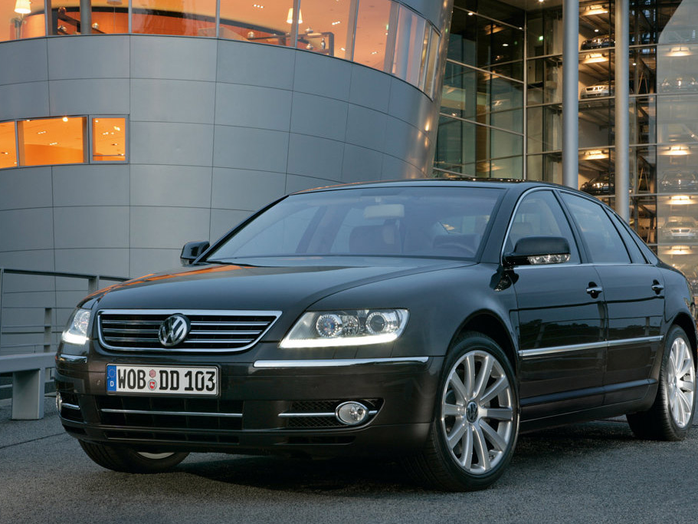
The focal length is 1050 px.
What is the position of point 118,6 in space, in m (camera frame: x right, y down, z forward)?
(-4.60, -5.09, 20.92)

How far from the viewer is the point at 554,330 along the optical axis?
18.0 feet

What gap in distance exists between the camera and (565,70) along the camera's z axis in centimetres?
3156

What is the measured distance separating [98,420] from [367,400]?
1.25m

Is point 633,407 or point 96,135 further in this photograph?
point 96,135

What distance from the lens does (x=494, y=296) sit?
16.6 ft

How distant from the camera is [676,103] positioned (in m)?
37.8

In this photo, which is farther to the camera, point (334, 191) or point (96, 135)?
point (96, 135)

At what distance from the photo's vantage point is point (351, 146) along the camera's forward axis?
22860 mm

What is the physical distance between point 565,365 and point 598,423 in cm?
246

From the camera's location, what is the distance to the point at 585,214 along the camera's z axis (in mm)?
6556

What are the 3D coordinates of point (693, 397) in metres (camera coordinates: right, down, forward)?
(2.38, 0.93, 7.23)

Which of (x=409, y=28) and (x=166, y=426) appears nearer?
(x=166, y=426)

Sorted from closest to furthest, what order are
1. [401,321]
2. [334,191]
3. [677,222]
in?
[401,321]
[334,191]
[677,222]

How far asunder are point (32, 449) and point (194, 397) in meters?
2.67

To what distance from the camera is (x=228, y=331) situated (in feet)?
14.6

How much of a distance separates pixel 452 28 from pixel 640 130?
782 centimetres

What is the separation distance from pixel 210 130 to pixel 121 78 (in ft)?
6.72

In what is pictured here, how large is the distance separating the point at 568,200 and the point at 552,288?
1.01 m

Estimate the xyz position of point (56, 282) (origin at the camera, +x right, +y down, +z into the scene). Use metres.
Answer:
(-5.99, 0.42, 21.46)

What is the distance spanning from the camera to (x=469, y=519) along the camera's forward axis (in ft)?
13.7

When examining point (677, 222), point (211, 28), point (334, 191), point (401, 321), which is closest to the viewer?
point (401, 321)

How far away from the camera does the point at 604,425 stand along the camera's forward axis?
7.77 m
